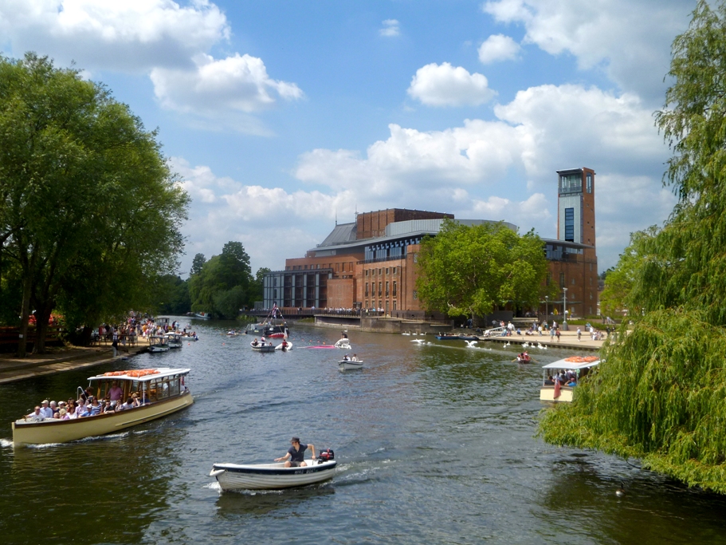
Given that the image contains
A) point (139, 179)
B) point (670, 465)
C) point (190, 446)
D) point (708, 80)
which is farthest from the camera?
point (139, 179)

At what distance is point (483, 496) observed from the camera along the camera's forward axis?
21.2 m

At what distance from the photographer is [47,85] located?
44.6 m

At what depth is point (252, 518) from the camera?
19.3 metres

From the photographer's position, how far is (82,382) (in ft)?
136

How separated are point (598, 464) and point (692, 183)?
11389mm

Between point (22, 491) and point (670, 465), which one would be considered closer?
point (670, 465)

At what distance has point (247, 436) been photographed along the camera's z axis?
28996mm

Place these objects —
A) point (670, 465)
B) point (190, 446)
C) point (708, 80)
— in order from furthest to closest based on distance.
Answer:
point (190, 446) → point (708, 80) → point (670, 465)

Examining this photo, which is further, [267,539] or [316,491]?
[316,491]

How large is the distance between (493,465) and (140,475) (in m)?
13.2

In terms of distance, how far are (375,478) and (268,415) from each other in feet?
39.4

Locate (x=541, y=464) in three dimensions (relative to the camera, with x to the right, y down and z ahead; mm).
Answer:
(6896, 7424, 24718)

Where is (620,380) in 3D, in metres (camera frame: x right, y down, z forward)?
(7.39, 3.09, 18.41)

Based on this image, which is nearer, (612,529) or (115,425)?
(612,529)

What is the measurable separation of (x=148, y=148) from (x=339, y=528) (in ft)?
148

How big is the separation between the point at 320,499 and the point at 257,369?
3448 centimetres

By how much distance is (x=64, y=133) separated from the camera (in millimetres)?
43851

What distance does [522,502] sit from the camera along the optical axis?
67.6 feet

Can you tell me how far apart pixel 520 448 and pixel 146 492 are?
600 inches

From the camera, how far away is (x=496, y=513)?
774 inches

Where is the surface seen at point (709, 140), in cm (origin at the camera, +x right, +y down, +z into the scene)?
(1051, -399, 1949)

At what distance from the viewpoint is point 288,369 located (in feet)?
182
